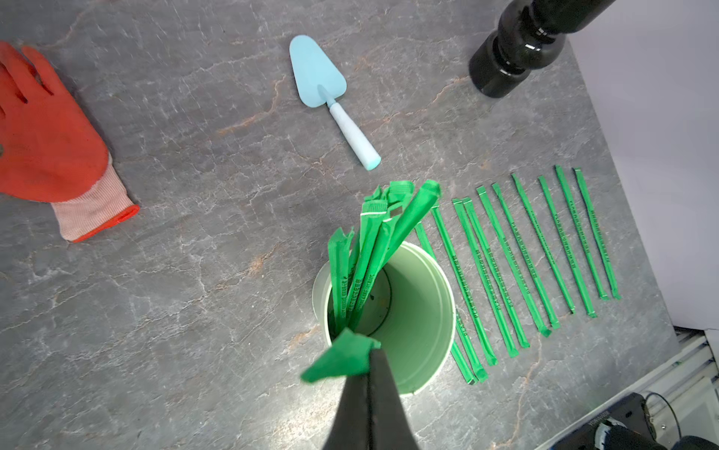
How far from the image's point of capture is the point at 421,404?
33.5cm

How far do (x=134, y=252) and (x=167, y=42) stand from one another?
0.26 m

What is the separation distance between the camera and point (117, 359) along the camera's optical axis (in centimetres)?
26.6

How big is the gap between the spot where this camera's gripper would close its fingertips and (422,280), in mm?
149

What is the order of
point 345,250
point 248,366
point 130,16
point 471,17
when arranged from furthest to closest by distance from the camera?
point 471,17 → point 130,16 → point 248,366 → point 345,250

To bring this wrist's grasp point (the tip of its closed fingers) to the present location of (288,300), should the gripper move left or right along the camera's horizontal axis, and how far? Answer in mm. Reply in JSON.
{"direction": "left", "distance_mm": 93}

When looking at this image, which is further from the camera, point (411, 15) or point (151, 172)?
point (411, 15)

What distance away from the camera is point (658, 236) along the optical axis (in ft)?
1.58

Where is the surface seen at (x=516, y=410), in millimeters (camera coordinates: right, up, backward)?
(224, -256, -367)

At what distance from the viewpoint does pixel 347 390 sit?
73mm

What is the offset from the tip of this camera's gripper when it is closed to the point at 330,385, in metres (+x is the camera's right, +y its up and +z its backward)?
(-0.040, -0.139, -0.216)

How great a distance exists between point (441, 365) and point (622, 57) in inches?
25.54

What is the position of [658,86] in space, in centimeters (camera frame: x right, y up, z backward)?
(52.4, 22.4, -44.6)

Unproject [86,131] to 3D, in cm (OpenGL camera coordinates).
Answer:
(-31.1, 9.5, -28.4)

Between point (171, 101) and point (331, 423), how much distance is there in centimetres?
42.5

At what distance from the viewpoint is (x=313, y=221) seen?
340 mm

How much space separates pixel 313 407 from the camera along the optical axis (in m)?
0.30

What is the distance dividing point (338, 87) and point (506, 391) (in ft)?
1.58

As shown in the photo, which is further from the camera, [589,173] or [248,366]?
[589,173]

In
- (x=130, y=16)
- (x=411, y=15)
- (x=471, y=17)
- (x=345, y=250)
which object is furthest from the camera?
(x=471, y=17)

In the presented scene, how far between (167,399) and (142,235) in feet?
0.56

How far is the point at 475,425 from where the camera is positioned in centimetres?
34.8

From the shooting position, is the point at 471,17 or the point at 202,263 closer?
the point at 202,263

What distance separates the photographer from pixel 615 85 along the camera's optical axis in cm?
49.3

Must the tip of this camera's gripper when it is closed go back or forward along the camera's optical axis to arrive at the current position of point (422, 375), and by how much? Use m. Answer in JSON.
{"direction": "forward", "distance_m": 0.097}

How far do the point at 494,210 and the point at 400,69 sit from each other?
0.871ft

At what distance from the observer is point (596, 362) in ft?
1.36
